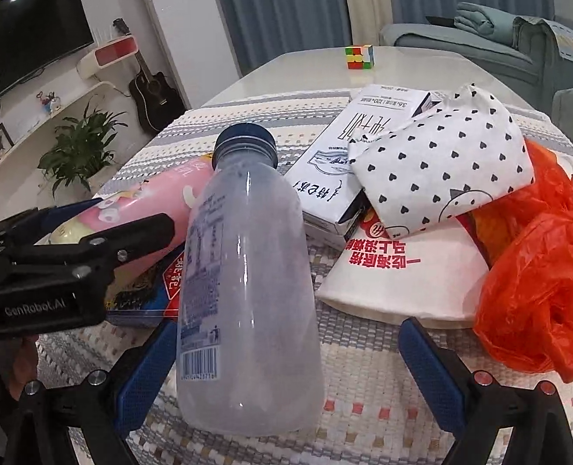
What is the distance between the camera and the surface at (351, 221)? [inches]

Looks like 5.5 in.

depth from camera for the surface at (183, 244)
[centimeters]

That's 17.0 cm.

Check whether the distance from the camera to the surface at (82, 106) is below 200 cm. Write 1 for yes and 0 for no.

1

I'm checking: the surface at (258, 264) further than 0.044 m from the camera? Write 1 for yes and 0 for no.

1

